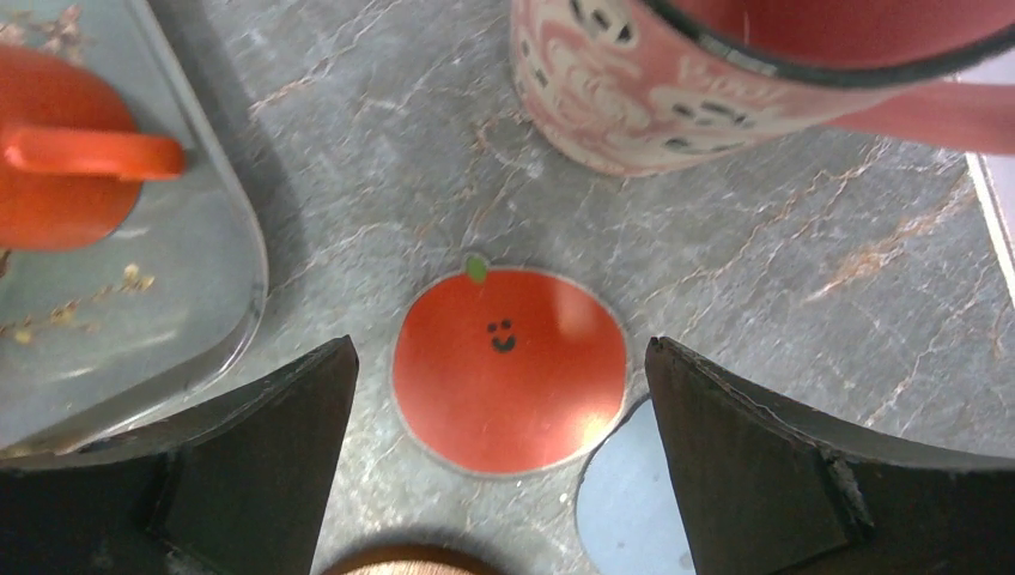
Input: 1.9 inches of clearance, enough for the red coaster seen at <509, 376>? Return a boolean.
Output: False
